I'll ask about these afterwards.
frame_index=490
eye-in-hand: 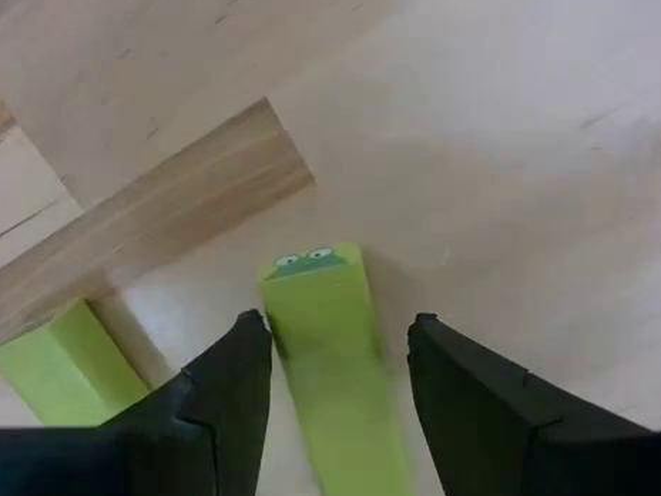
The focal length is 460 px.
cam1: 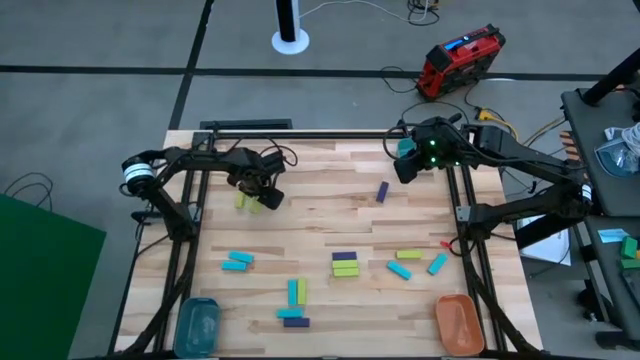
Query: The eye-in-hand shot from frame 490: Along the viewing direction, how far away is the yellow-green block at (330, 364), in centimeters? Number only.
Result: 10.9
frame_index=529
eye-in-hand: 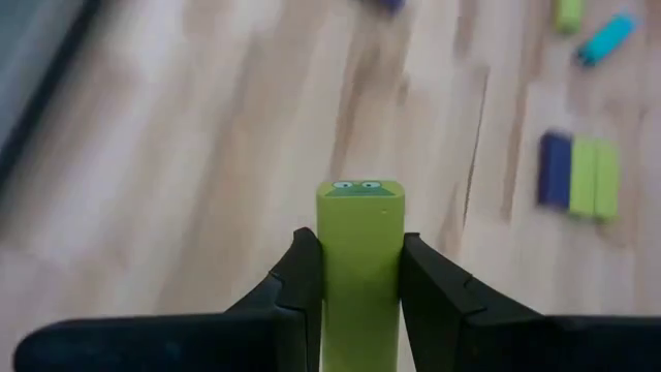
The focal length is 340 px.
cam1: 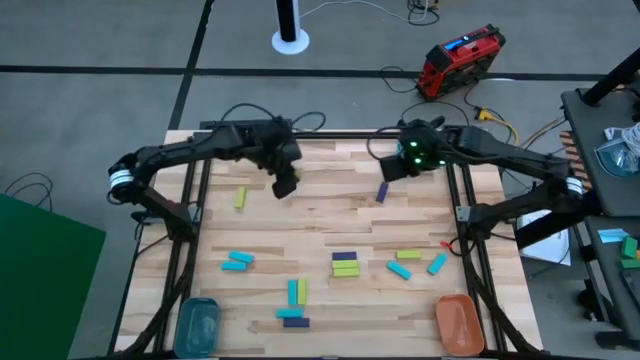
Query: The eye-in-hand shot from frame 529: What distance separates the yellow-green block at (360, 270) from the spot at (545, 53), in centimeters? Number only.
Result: 38.3
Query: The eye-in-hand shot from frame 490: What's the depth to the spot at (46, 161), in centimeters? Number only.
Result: 10.6
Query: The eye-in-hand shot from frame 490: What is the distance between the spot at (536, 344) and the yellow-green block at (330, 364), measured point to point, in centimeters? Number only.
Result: 5.8
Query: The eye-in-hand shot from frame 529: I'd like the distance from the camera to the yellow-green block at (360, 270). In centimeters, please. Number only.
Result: 9.4
